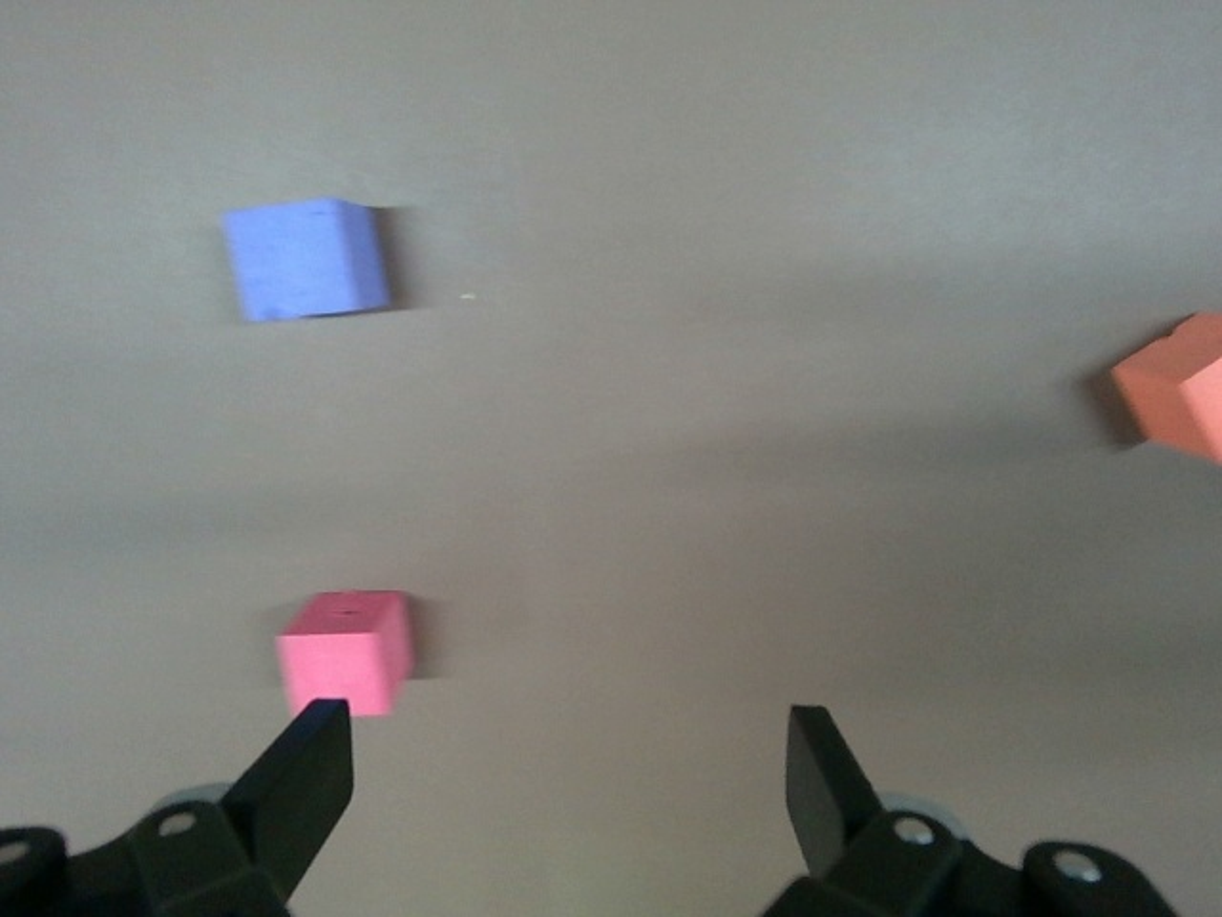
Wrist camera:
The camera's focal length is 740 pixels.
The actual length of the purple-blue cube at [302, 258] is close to 84 millimeters.
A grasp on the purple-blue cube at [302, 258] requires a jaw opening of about 60 millimeters.
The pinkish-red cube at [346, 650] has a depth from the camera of 459 millimeters.
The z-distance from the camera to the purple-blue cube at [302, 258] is 395 millimeters.
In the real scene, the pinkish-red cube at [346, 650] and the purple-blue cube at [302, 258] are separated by 235 millimeters, point to point.
